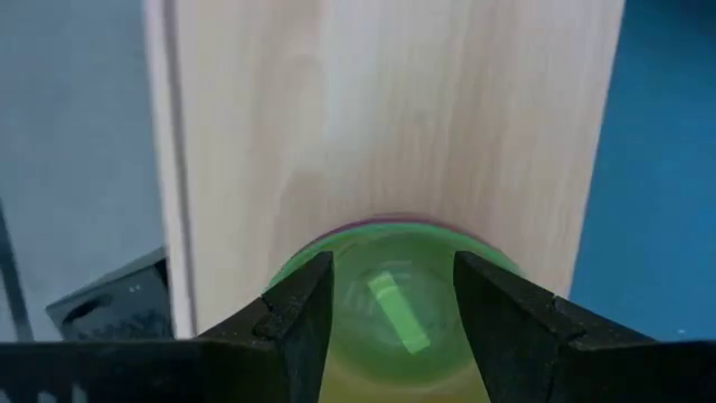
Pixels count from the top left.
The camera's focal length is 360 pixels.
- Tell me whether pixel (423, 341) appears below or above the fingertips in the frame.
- below
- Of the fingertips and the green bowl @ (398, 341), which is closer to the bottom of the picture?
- the green bowl @ (398, 341)
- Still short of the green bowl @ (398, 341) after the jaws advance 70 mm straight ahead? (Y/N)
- N
